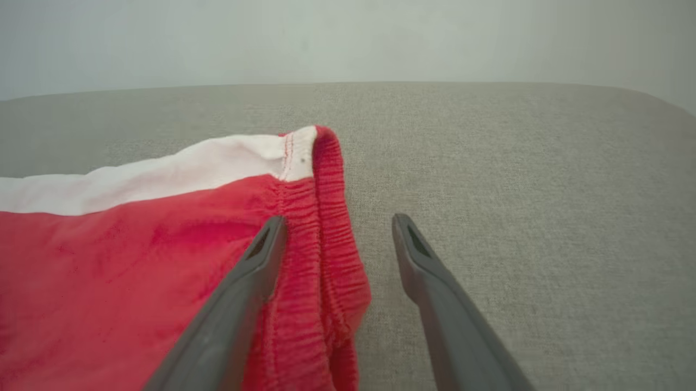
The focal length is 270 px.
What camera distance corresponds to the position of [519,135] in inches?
8.47

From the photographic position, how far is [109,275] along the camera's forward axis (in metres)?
0.133

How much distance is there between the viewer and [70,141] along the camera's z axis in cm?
24.2

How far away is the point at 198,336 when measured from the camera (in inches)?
2.44

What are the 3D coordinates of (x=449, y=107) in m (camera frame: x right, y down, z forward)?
(0.097, -0.104, 0.250)

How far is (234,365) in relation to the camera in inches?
2.52

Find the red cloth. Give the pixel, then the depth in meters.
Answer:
(136, 260), 0.135 meters

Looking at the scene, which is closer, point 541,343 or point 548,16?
point 541,343

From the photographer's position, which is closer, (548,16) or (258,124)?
(258,124)

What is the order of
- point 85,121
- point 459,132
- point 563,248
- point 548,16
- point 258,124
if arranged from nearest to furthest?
point 563,248
point 459,132
point 258,124
point 85,121
point 548,16

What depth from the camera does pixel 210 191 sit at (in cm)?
14.2

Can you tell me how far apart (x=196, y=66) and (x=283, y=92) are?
1.005 ft

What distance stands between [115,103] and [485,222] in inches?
16.03

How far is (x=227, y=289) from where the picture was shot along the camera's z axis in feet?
0.248

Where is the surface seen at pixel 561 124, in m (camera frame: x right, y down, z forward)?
(0.189, -0.082, 0.227)

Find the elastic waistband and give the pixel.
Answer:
(326,228)

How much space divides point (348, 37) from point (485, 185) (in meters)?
0.374

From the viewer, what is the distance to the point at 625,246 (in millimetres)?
146
